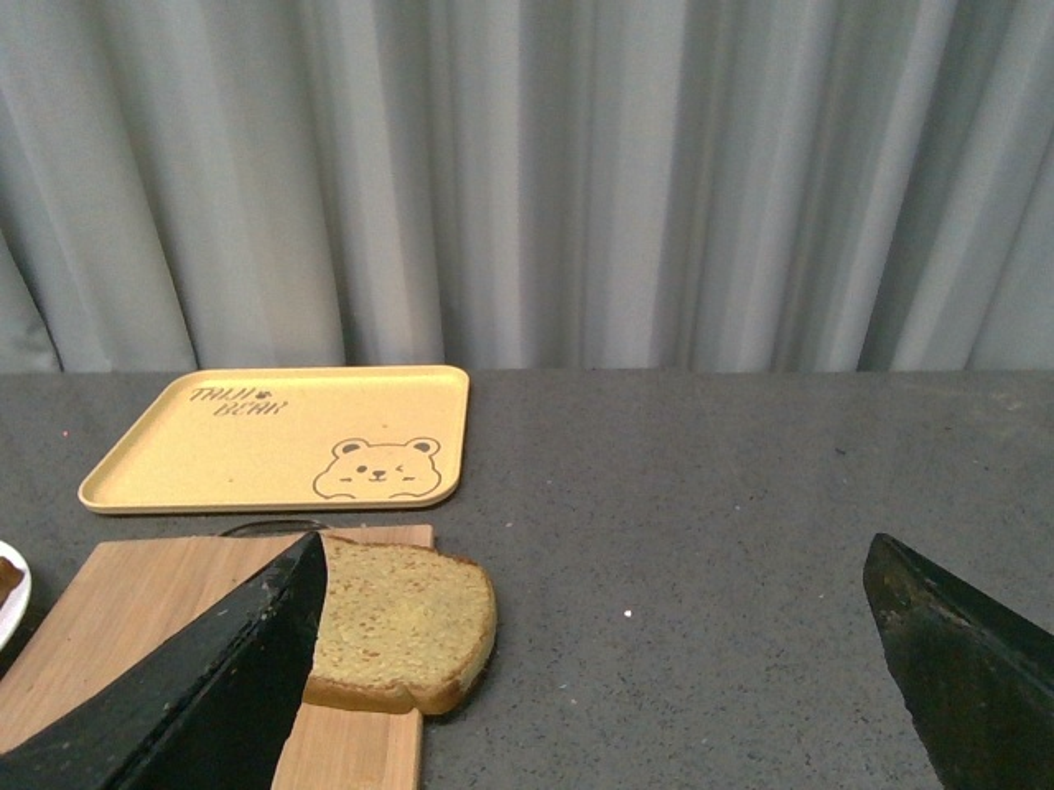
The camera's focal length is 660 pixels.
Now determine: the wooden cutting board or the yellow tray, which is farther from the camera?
the yellow tray
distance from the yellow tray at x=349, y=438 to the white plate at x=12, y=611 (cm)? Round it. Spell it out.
twenty-eight centimetres
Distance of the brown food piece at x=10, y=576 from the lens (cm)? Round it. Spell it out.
forty-two centimetres
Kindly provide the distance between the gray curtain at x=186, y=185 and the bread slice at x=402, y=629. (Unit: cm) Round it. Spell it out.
fifty centimetres
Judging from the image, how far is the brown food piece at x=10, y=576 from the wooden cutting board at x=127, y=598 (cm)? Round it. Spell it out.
seven centimetres
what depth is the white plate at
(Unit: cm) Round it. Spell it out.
forty centimetres
